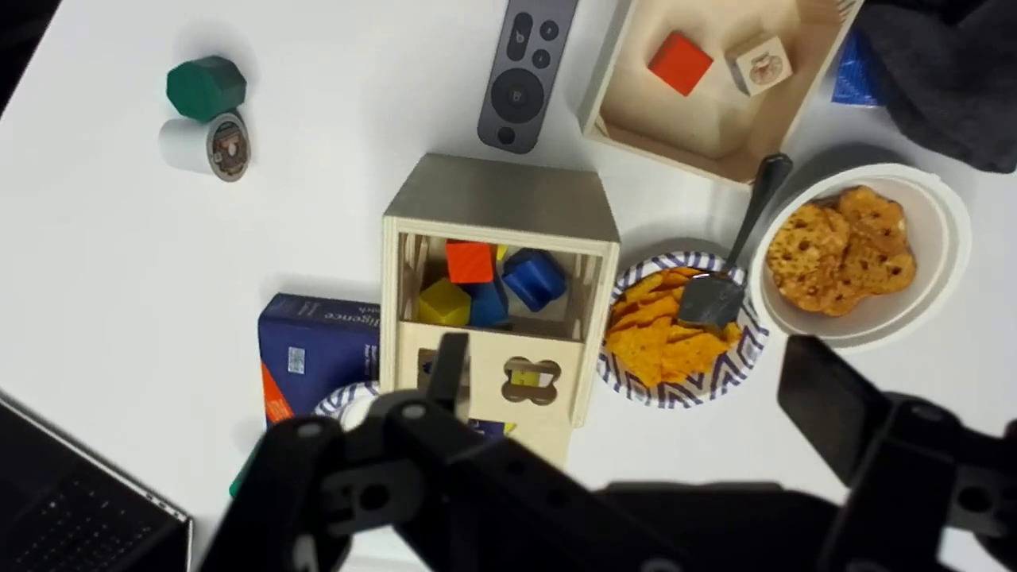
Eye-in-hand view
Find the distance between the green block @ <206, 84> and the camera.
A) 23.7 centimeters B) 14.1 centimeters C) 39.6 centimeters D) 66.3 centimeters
C)
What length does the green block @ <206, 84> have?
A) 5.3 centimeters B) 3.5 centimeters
A)
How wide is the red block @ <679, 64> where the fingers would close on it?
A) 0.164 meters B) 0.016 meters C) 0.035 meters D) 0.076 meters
C)
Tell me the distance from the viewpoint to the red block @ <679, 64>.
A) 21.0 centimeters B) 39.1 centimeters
B)
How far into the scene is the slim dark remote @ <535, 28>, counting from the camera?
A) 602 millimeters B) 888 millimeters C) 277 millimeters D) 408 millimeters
D)
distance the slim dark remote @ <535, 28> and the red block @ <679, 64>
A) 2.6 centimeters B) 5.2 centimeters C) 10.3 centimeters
C)
